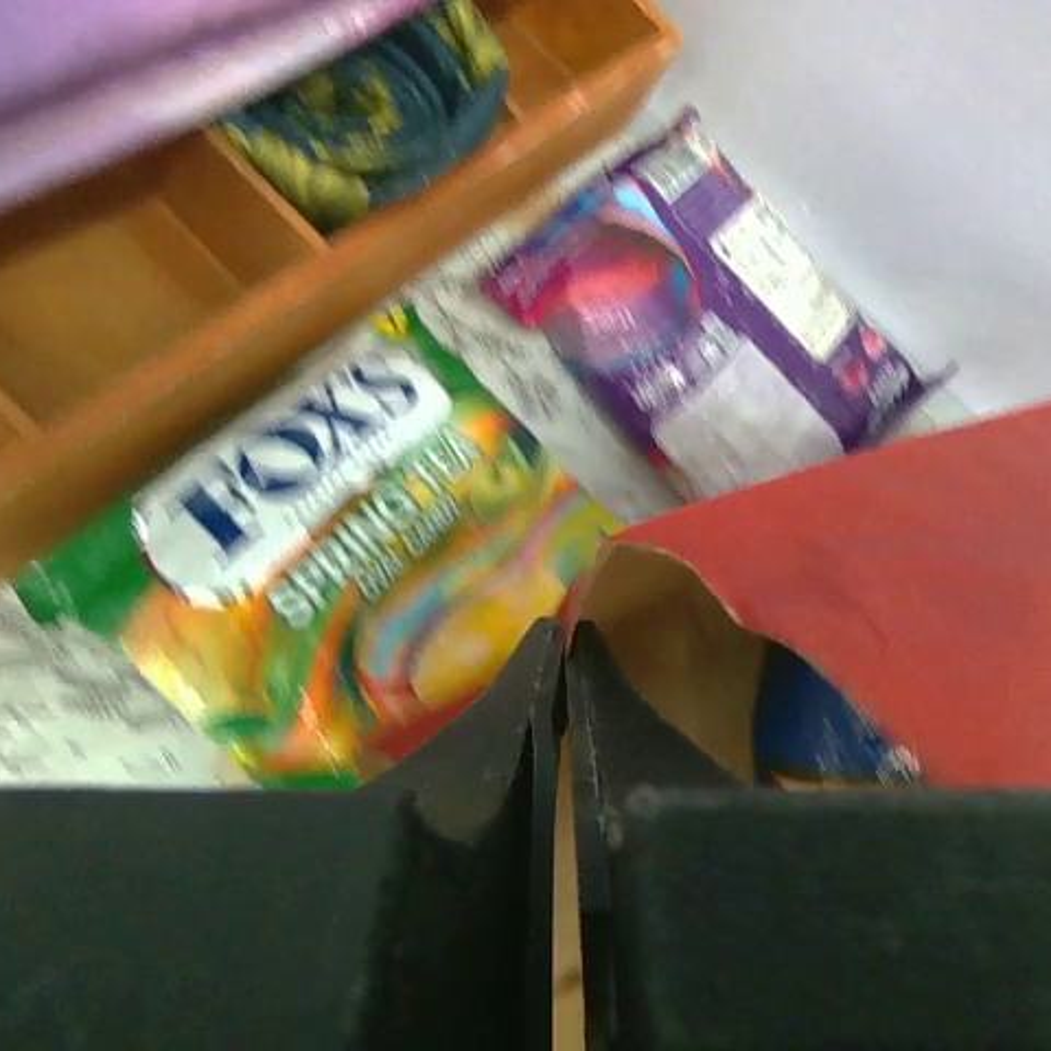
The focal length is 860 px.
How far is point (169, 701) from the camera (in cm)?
21.7
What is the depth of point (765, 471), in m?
0.286
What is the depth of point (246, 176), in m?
0.217
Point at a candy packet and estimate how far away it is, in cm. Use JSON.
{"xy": [327, 579], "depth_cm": 21.4}
